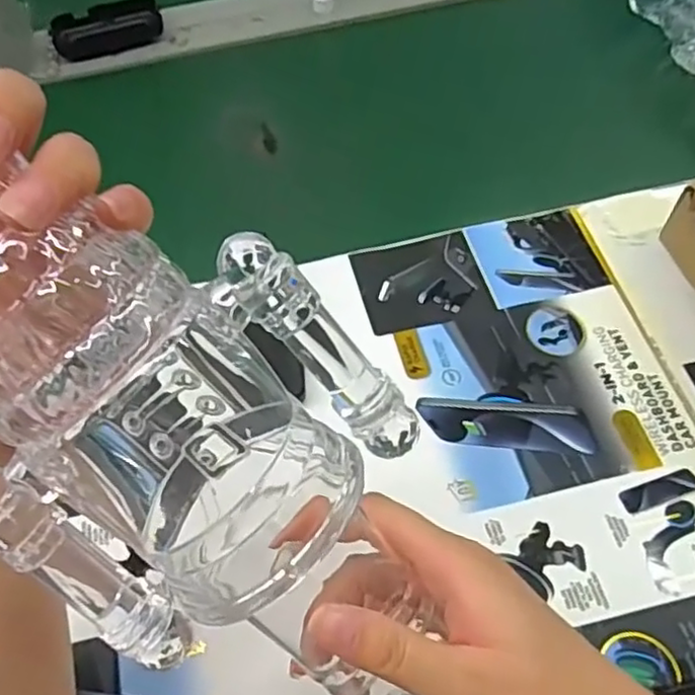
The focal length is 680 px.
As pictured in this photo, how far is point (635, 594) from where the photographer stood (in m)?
0.40

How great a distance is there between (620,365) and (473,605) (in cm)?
29.2

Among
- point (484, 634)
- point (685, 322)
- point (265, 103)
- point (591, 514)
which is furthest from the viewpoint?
point (265, 103)

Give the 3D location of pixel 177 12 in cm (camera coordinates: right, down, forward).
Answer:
(-17.3, -34.1, 68.4)

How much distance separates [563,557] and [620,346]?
16.1 centimetres

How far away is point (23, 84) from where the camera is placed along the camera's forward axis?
17.6 cm

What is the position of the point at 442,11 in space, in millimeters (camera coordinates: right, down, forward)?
(96, -344, 704)

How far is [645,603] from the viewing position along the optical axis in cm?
40.0

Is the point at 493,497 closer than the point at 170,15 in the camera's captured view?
Yes

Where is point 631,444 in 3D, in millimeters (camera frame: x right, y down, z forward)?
(185, 63, 452)

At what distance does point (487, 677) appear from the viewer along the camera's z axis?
0.742ft

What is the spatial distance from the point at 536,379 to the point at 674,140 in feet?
1.07

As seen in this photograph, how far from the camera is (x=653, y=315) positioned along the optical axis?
501 mm

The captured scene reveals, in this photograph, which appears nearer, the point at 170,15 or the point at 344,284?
the point at 344,284

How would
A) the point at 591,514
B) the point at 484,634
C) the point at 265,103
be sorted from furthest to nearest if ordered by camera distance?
the point at 265,103 > the point at 591,514 > the point at 484,634

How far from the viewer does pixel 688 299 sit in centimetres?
50.9

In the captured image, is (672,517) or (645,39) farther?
(645,39)

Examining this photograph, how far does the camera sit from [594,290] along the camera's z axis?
514mm

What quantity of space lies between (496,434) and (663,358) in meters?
0.13

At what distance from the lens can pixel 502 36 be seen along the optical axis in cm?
69.7

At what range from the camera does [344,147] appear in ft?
2.12

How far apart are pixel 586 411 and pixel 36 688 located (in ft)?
1.18

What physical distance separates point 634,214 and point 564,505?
0.822 feet
